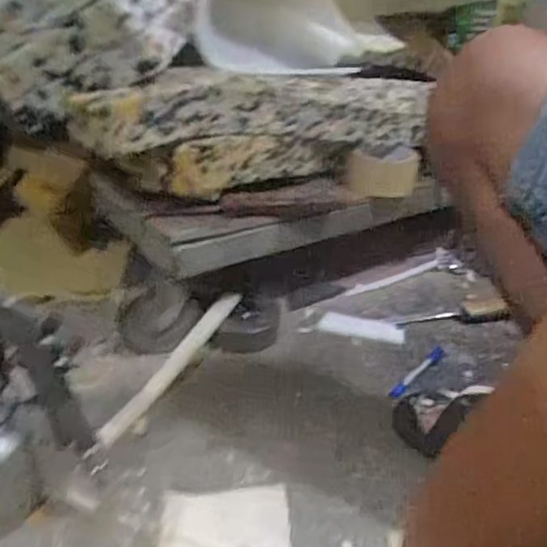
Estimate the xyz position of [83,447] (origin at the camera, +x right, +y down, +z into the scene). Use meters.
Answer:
(-0.158, 0.144, 0.498)

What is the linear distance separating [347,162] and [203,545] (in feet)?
1.653

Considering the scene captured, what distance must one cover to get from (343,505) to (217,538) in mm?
132

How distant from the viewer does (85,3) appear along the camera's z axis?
0.609 metres

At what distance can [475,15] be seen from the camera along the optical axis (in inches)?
48.80

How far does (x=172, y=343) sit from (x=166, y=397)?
103mm

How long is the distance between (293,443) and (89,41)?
1.600 feet

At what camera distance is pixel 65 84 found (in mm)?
670

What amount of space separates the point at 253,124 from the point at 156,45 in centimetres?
13.7

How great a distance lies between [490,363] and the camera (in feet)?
2.653

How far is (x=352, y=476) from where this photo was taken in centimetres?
62.3

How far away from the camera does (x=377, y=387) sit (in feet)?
2.466

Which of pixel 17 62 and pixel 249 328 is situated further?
pixel 249 328

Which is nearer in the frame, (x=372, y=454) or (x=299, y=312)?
(x=372, y=454)

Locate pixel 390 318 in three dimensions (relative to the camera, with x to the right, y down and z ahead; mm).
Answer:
(172, 66, 871)

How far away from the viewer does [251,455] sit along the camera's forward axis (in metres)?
0.633

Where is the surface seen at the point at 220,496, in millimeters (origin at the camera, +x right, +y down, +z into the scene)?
(-51, 215, 573)

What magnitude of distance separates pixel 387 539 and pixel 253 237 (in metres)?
0.354

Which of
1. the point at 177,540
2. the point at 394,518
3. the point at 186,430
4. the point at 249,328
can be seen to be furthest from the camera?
the point at 249,328

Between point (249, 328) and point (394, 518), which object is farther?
point (249, 328)

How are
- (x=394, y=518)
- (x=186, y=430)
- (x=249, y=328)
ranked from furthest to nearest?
(x=249, y=328)
(x=186, y=430)
(x=394, y=518)

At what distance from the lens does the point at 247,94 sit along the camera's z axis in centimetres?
68.3

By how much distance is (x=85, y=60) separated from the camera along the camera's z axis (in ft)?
2.122
